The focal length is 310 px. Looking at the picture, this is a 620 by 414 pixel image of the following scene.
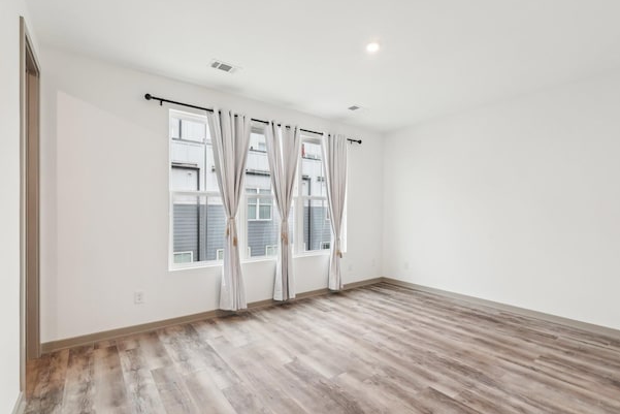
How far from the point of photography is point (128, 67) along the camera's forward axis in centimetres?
324

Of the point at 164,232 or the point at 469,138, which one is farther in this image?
the point at 469,138

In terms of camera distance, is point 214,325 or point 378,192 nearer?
point 214,325

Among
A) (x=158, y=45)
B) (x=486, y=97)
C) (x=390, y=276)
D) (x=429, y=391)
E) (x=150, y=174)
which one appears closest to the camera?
(x=429, y=391)

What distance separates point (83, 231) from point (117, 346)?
1122 mm

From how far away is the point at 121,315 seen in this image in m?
3.17

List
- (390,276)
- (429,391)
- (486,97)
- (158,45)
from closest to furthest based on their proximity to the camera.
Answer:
(429,391) < (158,45) < (486,97) < (390,276)

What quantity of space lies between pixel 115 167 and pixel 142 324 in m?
1.64

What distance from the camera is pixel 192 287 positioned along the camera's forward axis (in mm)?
3629

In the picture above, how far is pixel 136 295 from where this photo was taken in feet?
10.7

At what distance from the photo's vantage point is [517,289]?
395 centimetres

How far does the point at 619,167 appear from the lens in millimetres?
3216

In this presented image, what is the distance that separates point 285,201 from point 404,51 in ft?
7.64

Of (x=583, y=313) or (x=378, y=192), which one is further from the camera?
(x=378, y=192)

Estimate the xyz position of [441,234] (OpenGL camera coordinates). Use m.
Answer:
(2.03, -0.43, -4.82)

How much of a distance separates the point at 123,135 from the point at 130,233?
3.30 feet

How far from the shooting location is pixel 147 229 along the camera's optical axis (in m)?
3.35

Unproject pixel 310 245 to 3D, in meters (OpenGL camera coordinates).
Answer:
(0.00, -0.60, -4.91)

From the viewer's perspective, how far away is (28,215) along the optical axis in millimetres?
2703

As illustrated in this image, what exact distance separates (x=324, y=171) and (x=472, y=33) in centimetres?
271

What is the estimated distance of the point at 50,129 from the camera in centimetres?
289

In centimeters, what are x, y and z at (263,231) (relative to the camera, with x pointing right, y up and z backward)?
(-64, -34, -434)

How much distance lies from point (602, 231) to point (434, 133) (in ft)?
8.02
